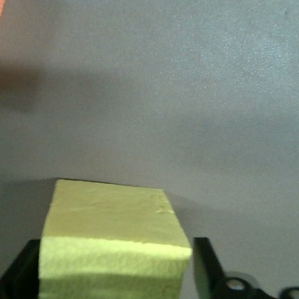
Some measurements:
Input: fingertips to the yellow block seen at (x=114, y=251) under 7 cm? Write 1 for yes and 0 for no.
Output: 1
